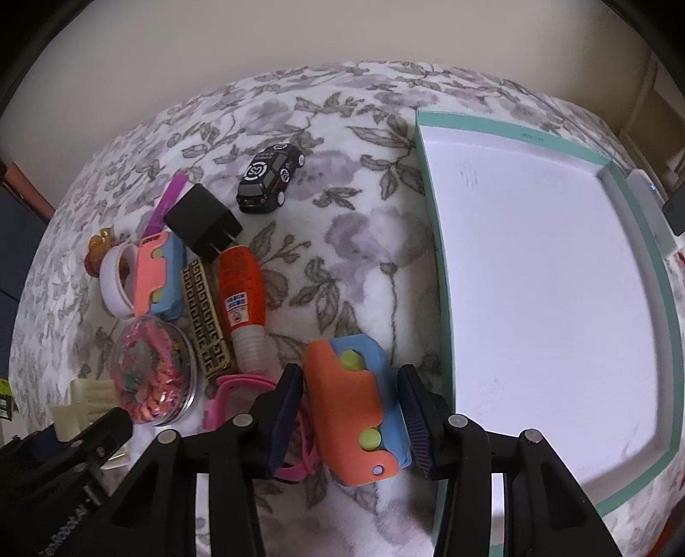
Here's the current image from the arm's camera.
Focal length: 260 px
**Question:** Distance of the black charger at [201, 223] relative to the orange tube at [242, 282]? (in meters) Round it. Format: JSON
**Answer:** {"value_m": 0.06}

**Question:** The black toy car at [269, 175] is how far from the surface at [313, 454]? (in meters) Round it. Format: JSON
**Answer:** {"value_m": 0.17}

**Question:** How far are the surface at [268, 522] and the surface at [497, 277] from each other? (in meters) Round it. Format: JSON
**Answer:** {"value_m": 0.20}

